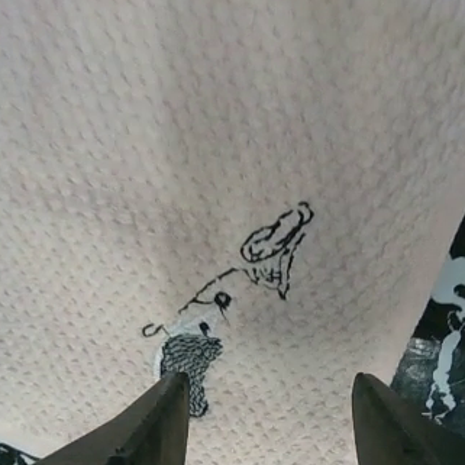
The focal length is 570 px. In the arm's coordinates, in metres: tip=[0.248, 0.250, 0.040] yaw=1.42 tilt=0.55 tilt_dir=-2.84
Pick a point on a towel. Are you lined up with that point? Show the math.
Towel: at (99, 177)
Spot straight below the gripper: (294, 345)
Gap right in the image ≈ -0.058 m
Gap up in the image ≈ 0.049 m
Image right, in the arm's axes = (cos(yaw), sin(yaw)) = (cos(1.42), sin(1.42)) = (0.150, 0.989)
Image up, in the arm's axes = (-sin(yaw), cos(yaw)) = (-0.989, 0.150)
Move = gap right × image right + gap up × image up = -0.058 × (0.150, 0.989) + 0.049 × (-0.989, 0.150) = (-0.057, -0.050) m
Target = tip + move = (0.248, 0.250) + (-0.057, -0.050) = (0.191, 0.200) m
Distance to move = √((-0.057)² + (-0.050)²) = 0.076 m
Lined up (within 0.02 m)? 0.076 ≥ 0.02, so no
